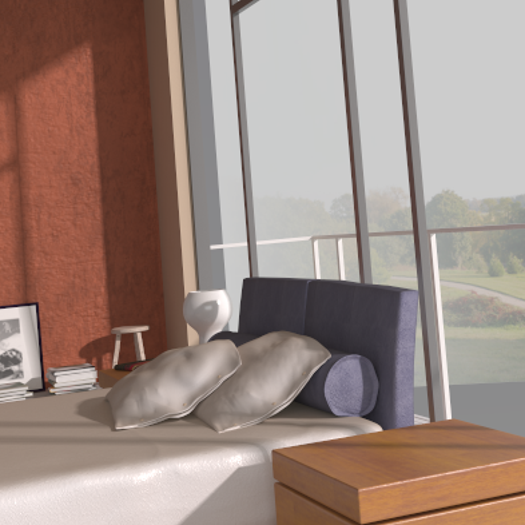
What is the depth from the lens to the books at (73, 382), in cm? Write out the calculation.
Opposite edges: (49, 384), (97, 382)
Real size across the view ≈ 29.3 cm
Size in the image = √((97 − 49)² + (384 − 382)²) = 48 px
Focal length ≈ 1180 px
Depth = focal length × real size / size in the image = 1180 × 29.3 / 48 = 720.3 cm
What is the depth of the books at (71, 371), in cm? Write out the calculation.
Opposite edges: (45, 372), (96, 372)
Real size across the view ≈ 30.7 cm
Size in the image = 96 − 45 = 51 px
Depth = focal length × real size / size in the image = 1180 × 30.7 / 51 = 710.3 cm
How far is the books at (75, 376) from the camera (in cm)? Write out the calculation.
Opposite edges: (47, 378), (97, 374)
Real size across the view ≈ 30.4 cm
Size in the image = √((97 − 47)² + (378 − 374)²) = 50 px
Depth = focal length × real size / size in the image = 1180 × 30.4 / 50 = 717.4 cm
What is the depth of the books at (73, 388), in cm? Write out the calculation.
Opposite edges: (49, 390), (97, 387)
Real size across the view ≈ 29.6 cm
Size in the image = √((97 − 49)² + (390 − 387)²) = 48 px
Depth = focal length × real size / size in the image = 1180 × 29.6 / 48 = 727.7 cm
